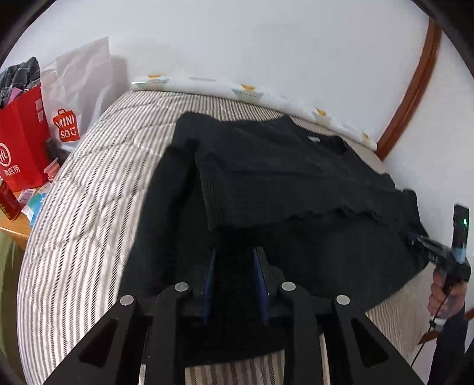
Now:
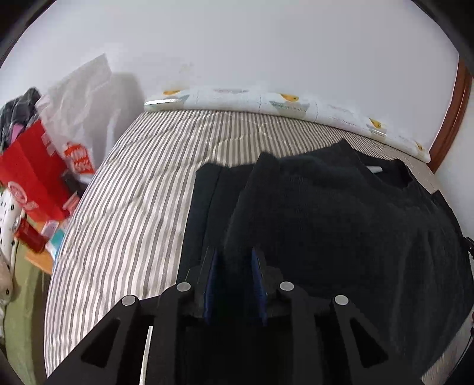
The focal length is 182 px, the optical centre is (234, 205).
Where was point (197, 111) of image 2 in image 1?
[173, 92]
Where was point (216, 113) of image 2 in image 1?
[188, 95]
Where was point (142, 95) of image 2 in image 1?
[128, 78]
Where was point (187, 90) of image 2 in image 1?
[167, 76]
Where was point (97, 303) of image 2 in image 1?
[89, 204]
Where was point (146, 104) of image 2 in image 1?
[133, 83]
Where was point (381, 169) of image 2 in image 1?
[318, 140]
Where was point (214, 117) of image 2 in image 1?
[187, 97]
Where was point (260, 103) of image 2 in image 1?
[224, 90]
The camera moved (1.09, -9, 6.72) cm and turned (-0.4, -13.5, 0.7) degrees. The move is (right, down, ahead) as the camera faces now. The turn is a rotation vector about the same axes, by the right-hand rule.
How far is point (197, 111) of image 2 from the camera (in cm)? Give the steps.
In image 1: (173, 92)
Lens distortion: too large to triangulate
Estimated depth ≈ 32.2 cm
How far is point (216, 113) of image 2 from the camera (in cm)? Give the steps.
In image 1: (188, 95)
Lens distortion: too large to triangulate
Estimated depth ≈ 32.0 cm
